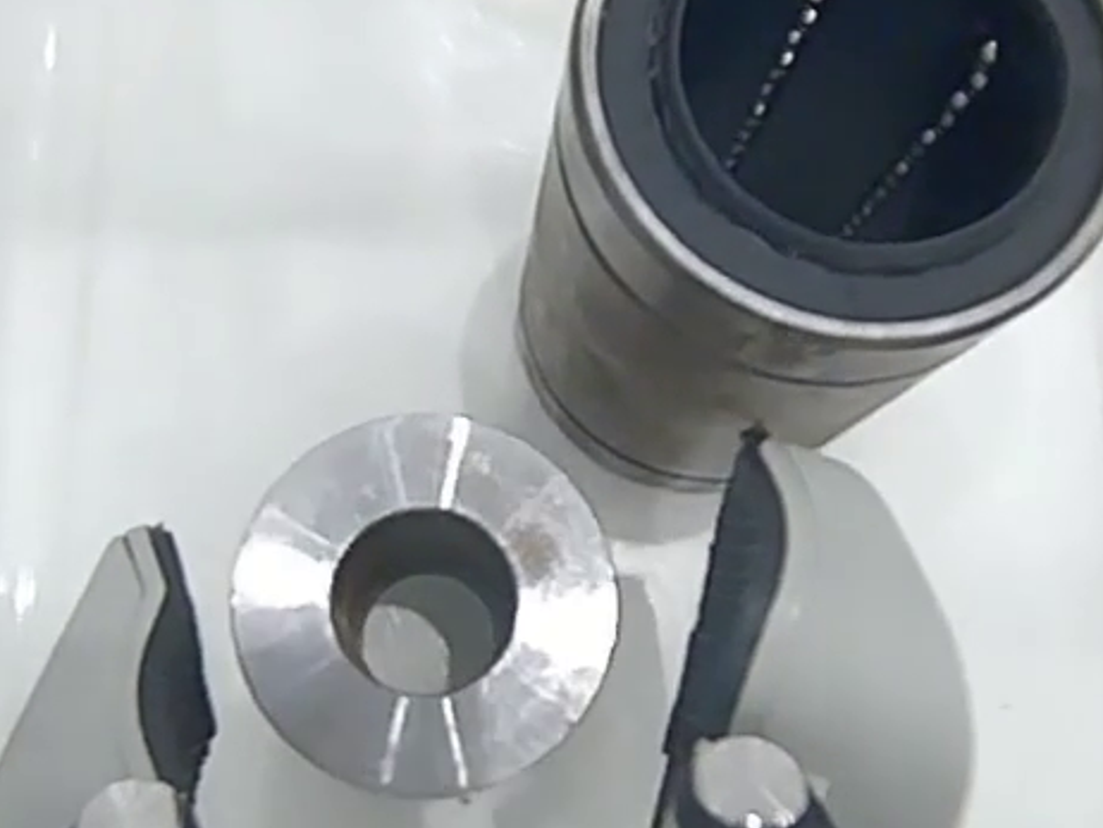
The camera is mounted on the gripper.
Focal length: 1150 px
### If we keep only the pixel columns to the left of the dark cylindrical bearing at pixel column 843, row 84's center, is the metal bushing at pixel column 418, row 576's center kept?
yes

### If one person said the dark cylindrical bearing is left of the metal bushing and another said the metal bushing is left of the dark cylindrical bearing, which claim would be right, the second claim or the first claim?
the second claim

